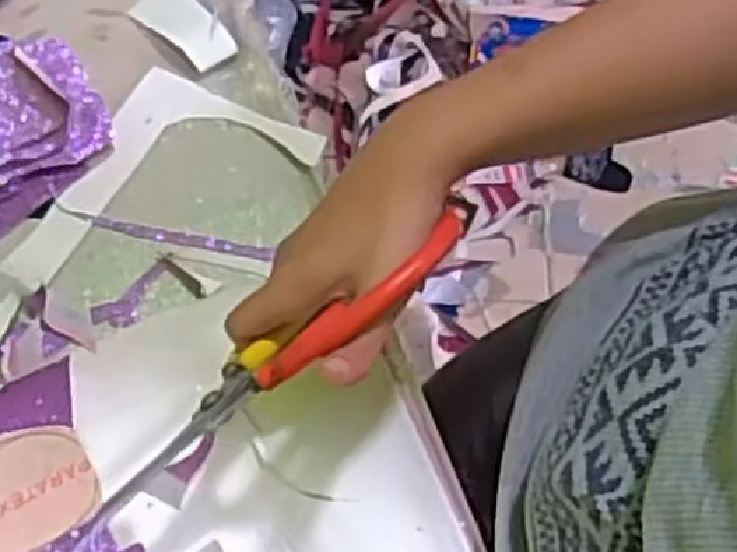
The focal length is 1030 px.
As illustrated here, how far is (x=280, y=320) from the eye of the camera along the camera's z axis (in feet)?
1.500

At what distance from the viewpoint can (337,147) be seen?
150.8 centimetres

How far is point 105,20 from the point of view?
2.139 feet

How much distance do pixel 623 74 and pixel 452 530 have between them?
23.4cm

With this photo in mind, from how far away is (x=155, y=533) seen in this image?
20.24 inches

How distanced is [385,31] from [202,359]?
1.097m

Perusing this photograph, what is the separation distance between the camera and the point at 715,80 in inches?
17.20

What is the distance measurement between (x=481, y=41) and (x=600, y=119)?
1175mm

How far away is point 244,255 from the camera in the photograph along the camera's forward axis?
1.941ft

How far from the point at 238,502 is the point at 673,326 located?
0.233m

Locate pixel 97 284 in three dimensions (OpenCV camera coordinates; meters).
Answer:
(-0.157, 0.005, 0.578)

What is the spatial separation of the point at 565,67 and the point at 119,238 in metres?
0.282

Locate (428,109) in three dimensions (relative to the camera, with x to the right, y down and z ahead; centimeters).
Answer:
(2.3, -6.9, 43.6)

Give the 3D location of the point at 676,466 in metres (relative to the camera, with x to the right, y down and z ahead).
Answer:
(0.101, 0.063, 0.353)

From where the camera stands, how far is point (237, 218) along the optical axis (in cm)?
60.2

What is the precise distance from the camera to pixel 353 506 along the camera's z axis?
0.511 m

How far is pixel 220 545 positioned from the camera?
513 mm
